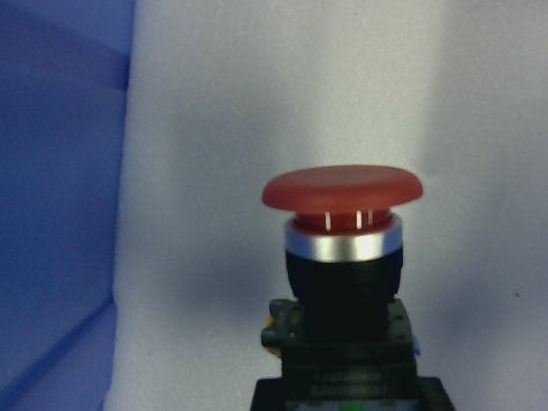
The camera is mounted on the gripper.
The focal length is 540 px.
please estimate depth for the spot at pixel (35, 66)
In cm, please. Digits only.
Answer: 12.7
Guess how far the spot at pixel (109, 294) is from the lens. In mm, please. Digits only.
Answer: 193
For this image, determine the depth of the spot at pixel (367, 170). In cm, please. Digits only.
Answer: 14.4
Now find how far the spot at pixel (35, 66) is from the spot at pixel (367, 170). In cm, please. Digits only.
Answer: 8.5
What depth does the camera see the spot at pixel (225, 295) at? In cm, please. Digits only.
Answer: 19.0
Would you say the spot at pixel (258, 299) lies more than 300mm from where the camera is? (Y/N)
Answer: N
